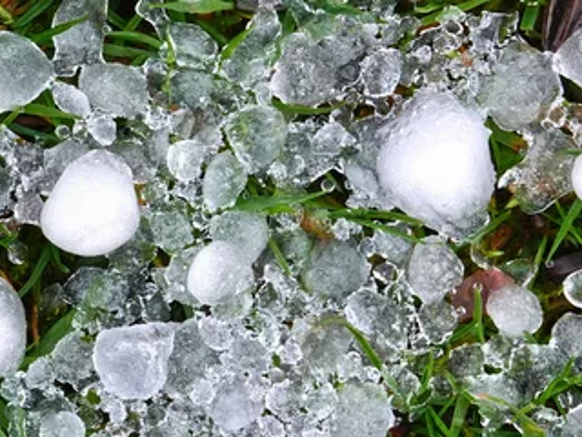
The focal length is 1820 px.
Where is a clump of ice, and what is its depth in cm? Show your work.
Position in the image: (437, 162)
Endpoints: (419, 95), (457, 232)
Apparent size = sqrt((457 - 419)^2 + (232 - 95)^2) = 142 px
Physical size ≈ 1.8 cm
Depth = focal length * physical size / apparent size = 1820 * 1.8 / 142 = 23.1 cm
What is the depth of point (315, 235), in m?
0.235
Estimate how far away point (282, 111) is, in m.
0.234
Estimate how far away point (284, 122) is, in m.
0.233
